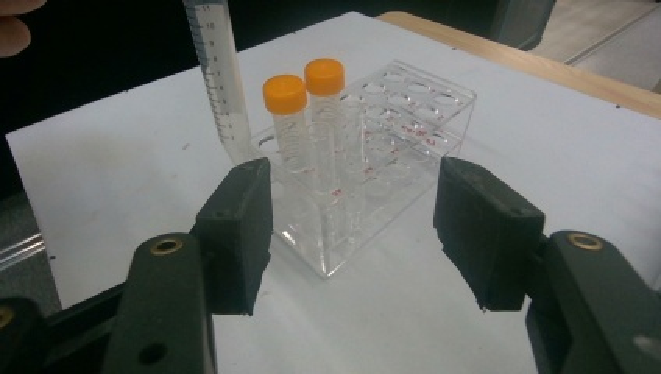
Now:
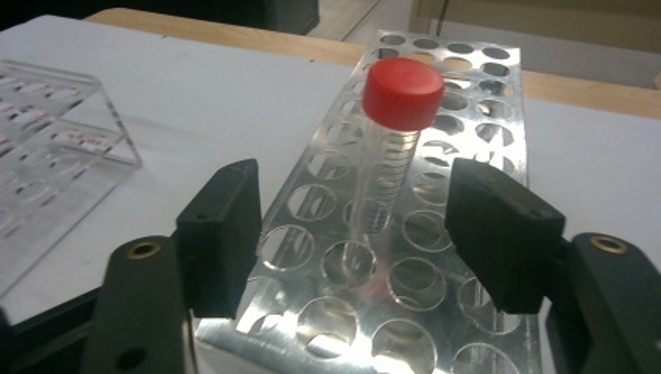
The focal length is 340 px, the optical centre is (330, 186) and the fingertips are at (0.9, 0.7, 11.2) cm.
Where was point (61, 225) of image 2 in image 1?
[402, 203]
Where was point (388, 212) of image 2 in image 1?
out of view
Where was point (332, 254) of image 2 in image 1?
out of view
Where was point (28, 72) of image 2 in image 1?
[416, 75]
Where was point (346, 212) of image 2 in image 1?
out of view
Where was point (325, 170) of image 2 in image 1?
out of view
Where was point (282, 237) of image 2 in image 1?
out of view
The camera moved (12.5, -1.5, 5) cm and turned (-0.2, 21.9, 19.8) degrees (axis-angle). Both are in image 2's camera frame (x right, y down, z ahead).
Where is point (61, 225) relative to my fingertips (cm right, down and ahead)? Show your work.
Match in image 1: (402, 203)
Lens distortion: small
Without the rotation = (402, 203) rotated by (0.2, -21.9, -19.8) degrees = (274, 199)
Disparity in x = 274 - 61 = 213 px
Pixels from centre = 274 - 330 = -56 px
Depth = (focal length × move right - pixels from centre × move ahead) / disparity = (340 × 12.5 - (-56) × 5) / 213 = (4250 - (-280)) / 213 = 4530 / 213 = 21.3 cm
Right of the camera ≈ -17.0 cm
Down from the camera ≈ 2.4 cm
From the fingertips = (right, down, depth) - fingertips = (-17.0, 2.4, 21.3) - (0.9, 0.7, 11.2) = (-17.9, 1.7, 10.1) cm
Is that point where the fingertips would close? no
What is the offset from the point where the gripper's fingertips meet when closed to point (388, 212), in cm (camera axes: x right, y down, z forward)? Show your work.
Match in image 1: out of view, so can't triangulate
Depth by eye ≈ 12.5 cm
Right of the camera = (x - centre x) × depth / focal length = (388 - 330) × 12.5 / 340 = 2.1 cm
Down from the camera = (y - centre y) × depth / focal length = (212 - 186) × 12.5 / 340 = 1.0 cm
From the fingertips = (right, down, depth) - fingertips = (2.1, 1.0, 12.5) - (0.9, 0.7, 11.2) = (1.2, 0.3, 1.3) cm
Is that point where the fingertips would close? maybe
